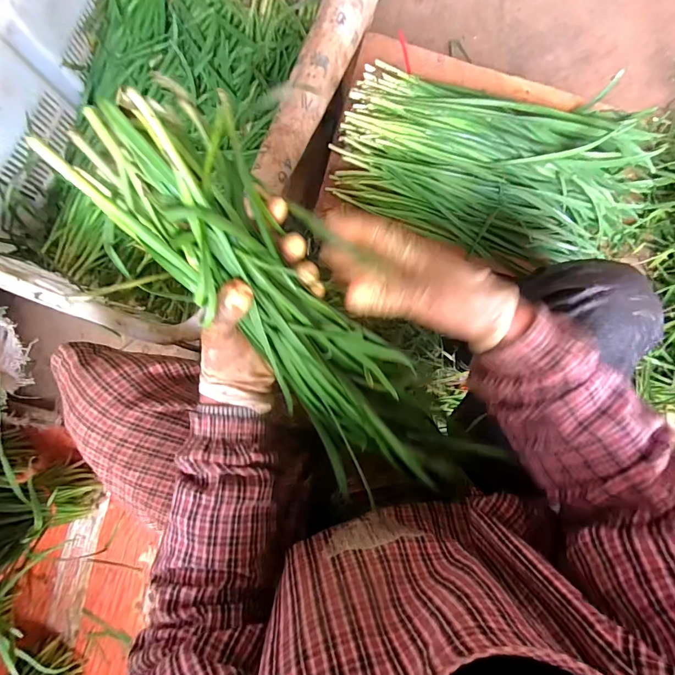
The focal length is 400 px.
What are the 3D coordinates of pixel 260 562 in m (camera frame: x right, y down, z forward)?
(-0.065, 0.189, 0.336)

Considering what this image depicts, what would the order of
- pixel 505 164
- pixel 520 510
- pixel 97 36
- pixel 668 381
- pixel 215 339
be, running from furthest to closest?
pixel 668 381, pixel 97 36, pixel 505 164, pixel 520 510, pixel 215 339

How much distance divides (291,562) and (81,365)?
0.892ft

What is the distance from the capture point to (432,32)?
0.851m

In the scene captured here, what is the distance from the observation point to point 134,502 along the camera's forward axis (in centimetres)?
39.6

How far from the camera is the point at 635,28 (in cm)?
87.0

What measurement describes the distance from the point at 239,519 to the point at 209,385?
0.373ft

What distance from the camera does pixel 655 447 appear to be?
0.298 metres

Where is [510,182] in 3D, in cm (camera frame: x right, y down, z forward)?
(24.6, -22.0, 56.6)

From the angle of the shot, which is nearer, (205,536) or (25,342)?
(205,536)

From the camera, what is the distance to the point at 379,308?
0.933 feet

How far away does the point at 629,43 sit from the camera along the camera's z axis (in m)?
0.868

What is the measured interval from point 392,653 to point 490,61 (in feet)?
3.459

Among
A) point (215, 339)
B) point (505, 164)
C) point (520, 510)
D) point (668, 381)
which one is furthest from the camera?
point (668, 381)

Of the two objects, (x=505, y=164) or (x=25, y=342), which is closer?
(x=505, y=164)

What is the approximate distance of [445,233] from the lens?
592 mm

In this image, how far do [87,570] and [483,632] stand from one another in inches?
30.35

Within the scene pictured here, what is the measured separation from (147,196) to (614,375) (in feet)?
1.192

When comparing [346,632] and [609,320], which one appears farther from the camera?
[609,320]

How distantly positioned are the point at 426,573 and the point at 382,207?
0.474 metres

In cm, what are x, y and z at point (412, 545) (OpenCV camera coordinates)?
(5.9, 16.5, 31.6)

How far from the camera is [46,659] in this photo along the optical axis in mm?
661

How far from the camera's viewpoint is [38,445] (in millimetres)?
674
